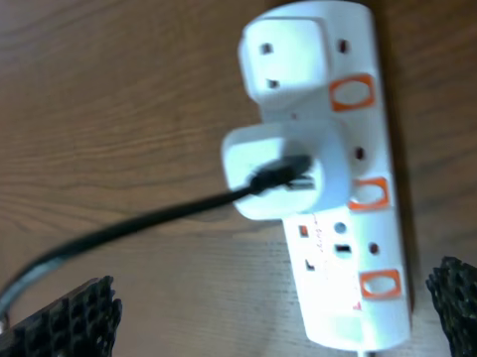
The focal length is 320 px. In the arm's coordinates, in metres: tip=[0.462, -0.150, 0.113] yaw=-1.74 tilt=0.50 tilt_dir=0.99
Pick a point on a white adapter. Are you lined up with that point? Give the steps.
White adapter: at (307, 50)
Spot straight below the gripper: (340, 202)
Offset right in the picture ≈ -0.019 m
Offset up in the picture ≈ 0.080 m
Picture right, in the arm's axes = (cos(yaw), sin(yaw)) = (cos(-1.74), sin(-1.74)) = (-0.168, -0.986)
Picture up, in the arm's axes = (-sin(yaw), cos(yaw)) = (0.986, -0.168)
Move = offset right · picture right + offset up · picture up = -0.019 · (-0.168, -0.986) + 0.080 · (0.986, -0.168) = (0.082, 0.005) m
New position = tip + move = (0.462, -0.150) + (0.082, 0.005) = (0.544, -0.145) m
Length of the move = √(0.082² + 0.005²) = 0.082 m
Lined up (within 0.02 m)? 0.082 ≥ 0.02, so no
